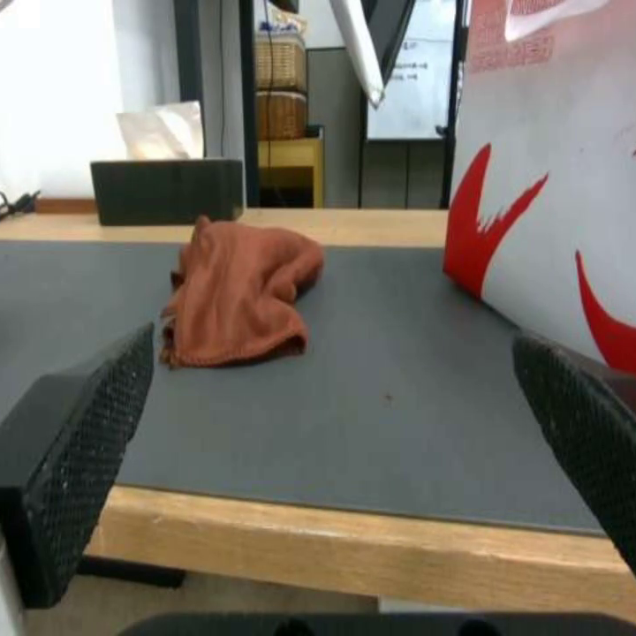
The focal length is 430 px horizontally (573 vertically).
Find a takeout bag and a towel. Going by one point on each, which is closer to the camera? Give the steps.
Takeout bag: at (595, 194), depth: about 24.4 cm
Towel: at (240, 296), depth: about 30.3 cm
Compare the depths: 24.4 < 30.3
Closer: takeout bag
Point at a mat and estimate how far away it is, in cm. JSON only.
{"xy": [3, 318], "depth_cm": 36.6}
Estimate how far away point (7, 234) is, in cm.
66.0
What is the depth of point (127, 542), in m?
0.186
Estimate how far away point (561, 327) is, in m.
0.272
